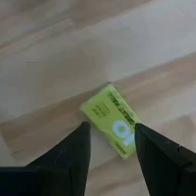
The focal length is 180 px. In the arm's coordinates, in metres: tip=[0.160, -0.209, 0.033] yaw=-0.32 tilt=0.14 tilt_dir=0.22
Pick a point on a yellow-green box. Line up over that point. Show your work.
Yellow-green box: at (110, 120)
Where the gripper would land: (105, 113)
Offset right in the picture ≈ 0.004 m
Offset up in the picture ≈ -0.006 m
Picture right, in the arm's axes = (cos(yaw), sin(yaw)) = (cos(-0.32), sin(-0.32)) = (0.949, -0.315)
Picture up, in the arm's axes = (-sin(yaw), cos(yaw)) = (0.315, 0.949)
Move = offset right × picture right + offset up × picture up = 0.004 × (0.949, -0.315) + (-0.006) × (0.315, 0.949) = (0.002, -0.007) m
New position = tip + move = (0.160, -0.209) + (0.002, -0.007) = (0.162, -0.216) m
Length of the move = √(0.002² + (-0.007)²) = 0.007 m
Lined up to begin with (within 0.02 m)? 0.007 < 0.02, so yes
